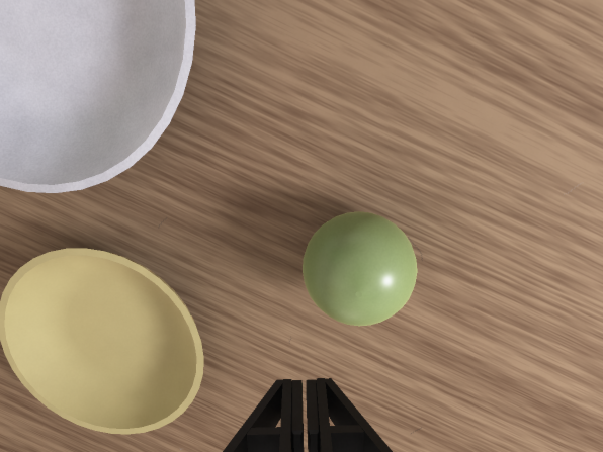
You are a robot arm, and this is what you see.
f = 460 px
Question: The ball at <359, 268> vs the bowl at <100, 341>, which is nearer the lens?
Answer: the ball

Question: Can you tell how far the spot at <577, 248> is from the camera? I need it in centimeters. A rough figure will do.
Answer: 17 cm

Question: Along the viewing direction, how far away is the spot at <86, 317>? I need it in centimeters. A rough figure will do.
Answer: 20 cm

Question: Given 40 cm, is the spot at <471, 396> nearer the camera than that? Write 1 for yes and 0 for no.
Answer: 1

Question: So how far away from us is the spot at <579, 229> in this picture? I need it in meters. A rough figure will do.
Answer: 0.17 m

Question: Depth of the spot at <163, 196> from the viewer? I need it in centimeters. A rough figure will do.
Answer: 19 cm

